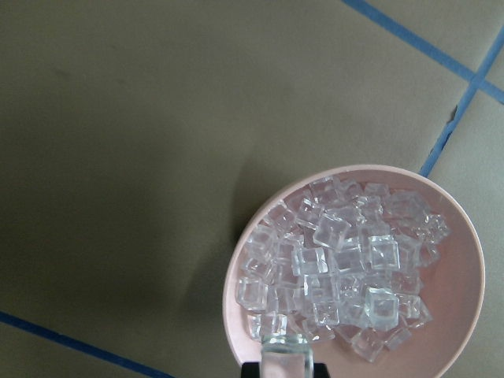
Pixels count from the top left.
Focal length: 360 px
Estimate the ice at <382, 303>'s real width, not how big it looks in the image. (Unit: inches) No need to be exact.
1 inch.

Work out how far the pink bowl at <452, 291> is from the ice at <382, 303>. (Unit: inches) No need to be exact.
3 inches.

